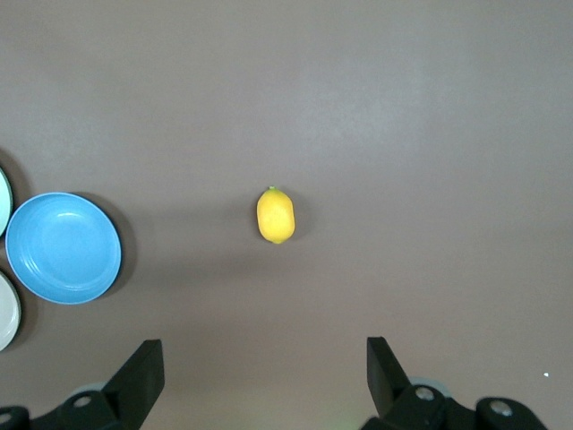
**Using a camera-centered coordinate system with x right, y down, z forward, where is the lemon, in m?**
(-0.020, -0.006, 0.536)

